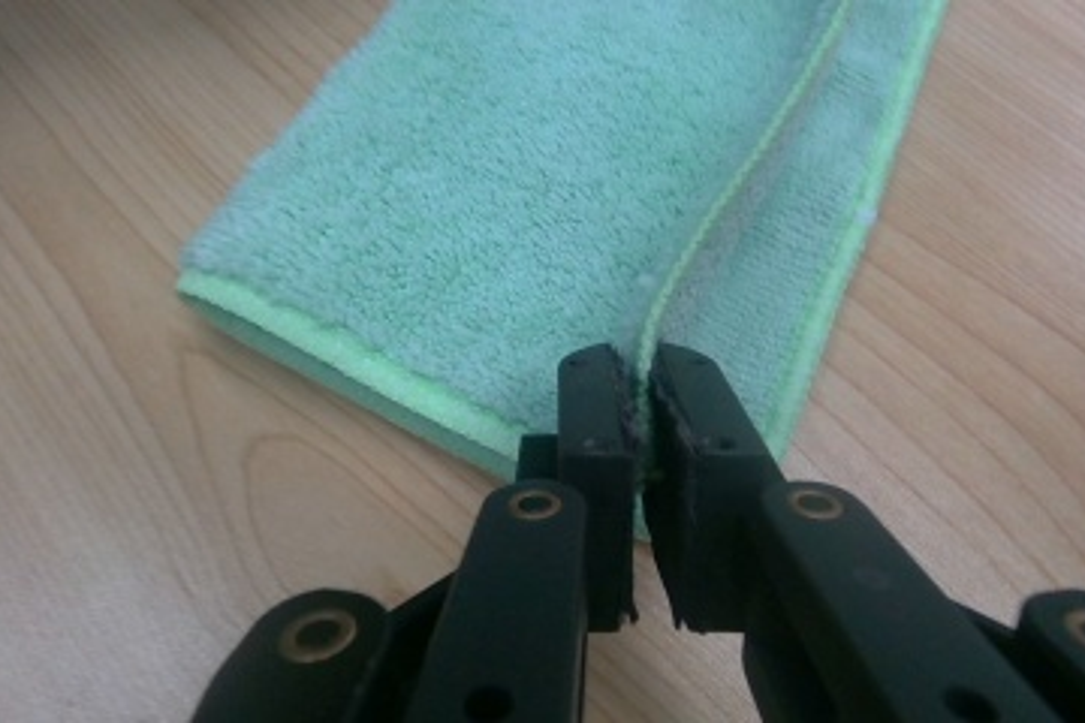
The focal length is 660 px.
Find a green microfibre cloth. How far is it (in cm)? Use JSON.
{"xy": [565, 176], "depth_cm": 15.4}
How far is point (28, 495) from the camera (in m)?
0.13
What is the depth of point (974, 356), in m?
0.14
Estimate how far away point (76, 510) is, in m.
0.13
